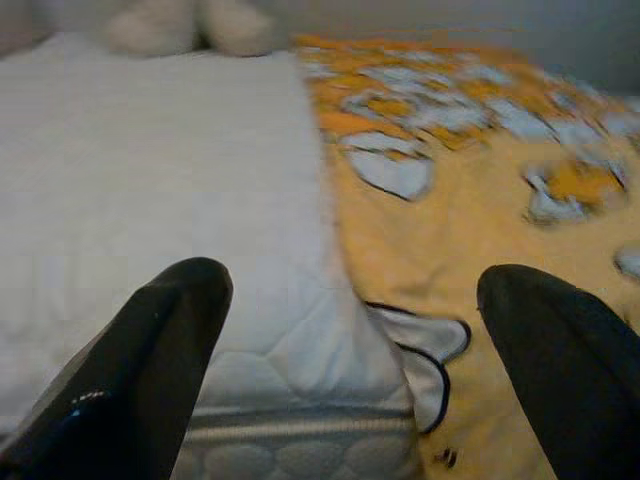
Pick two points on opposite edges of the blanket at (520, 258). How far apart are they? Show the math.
Physical size ≈ 29.6 cm
Endpoints: (345, 258), (620, 258)
Size in the image = 620 - 345 = 275 px
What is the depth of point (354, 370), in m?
0.369
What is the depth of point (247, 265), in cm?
41.6
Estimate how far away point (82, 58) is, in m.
1.046
